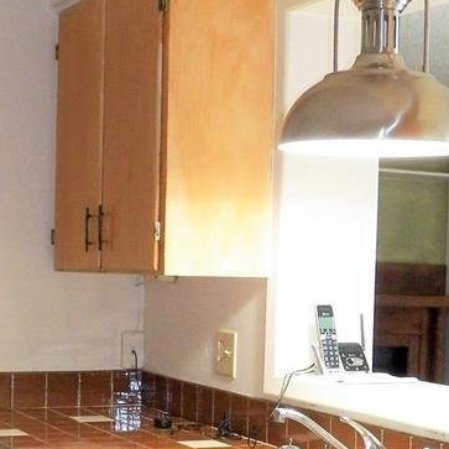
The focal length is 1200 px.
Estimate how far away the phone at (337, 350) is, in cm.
325.0
